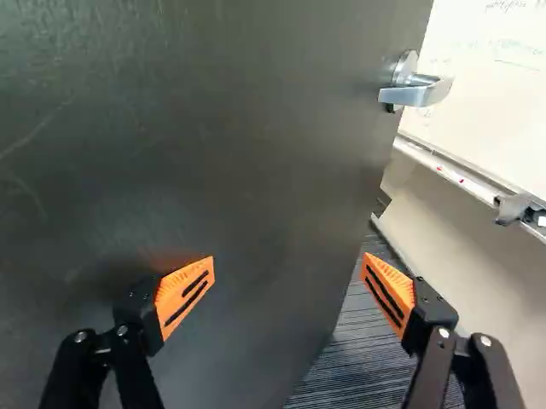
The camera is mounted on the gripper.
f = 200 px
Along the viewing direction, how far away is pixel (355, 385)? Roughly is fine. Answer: 79 centimetres.
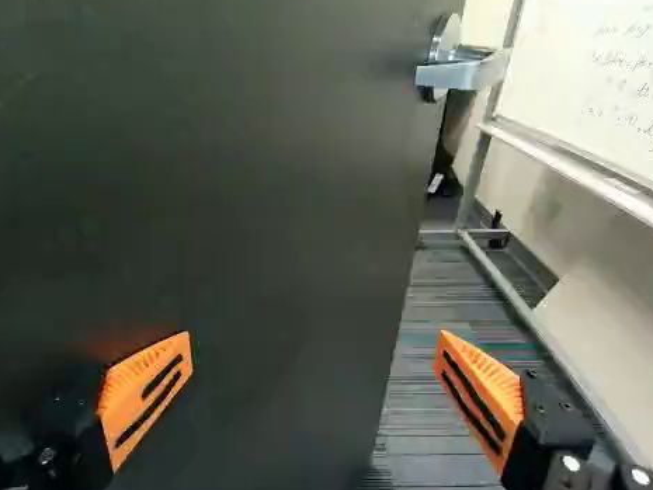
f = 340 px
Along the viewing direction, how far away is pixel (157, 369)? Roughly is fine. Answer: 15 centimetres.
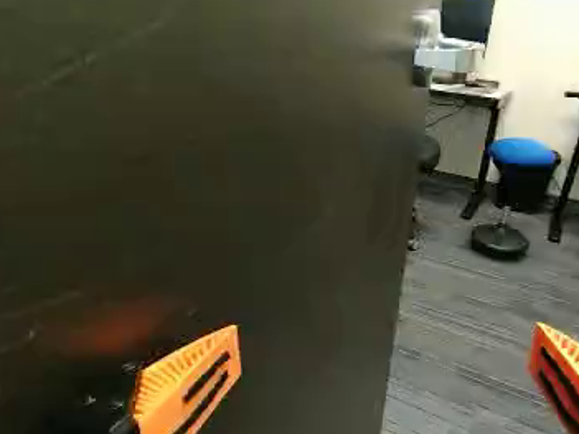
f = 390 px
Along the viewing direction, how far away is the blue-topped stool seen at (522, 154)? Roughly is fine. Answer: 165 centimetres.
